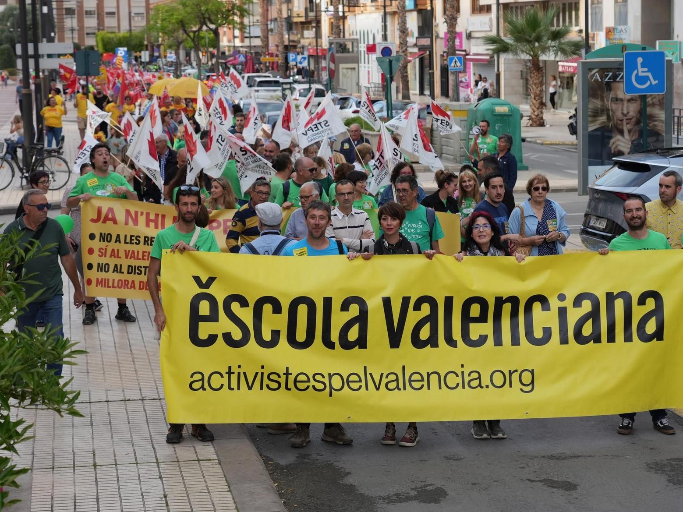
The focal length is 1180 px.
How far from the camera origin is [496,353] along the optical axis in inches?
309

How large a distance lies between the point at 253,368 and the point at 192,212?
142 cm

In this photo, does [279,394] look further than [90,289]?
No

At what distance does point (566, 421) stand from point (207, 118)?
517 inches

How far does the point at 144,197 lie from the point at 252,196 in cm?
526

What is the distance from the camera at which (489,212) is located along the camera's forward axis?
10175 mm

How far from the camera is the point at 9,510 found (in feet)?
21.6

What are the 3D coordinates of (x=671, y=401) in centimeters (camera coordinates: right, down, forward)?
(225, 99, 803)

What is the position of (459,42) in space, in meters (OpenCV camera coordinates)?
(7.34, -13.27, 73.11)

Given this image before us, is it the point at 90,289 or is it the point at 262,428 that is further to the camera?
the point at 90,289

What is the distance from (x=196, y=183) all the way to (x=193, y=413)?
6212 mm

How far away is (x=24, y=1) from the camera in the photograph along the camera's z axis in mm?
29570

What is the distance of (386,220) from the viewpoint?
8.22 m

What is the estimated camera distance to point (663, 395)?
8031 mm

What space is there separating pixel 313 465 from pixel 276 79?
1981 inches

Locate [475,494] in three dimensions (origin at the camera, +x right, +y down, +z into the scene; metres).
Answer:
(0.82, 1.45, 7.16)

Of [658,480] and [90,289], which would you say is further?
[90,289]

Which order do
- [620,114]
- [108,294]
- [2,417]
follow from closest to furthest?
1. [2,417]
2. [108,294]
3. [620,114]

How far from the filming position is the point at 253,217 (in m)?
10.5

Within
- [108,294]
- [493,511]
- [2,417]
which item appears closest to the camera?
[2,417]

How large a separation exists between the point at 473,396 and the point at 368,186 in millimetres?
7128

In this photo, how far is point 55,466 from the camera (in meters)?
7.47

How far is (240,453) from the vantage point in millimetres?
7779
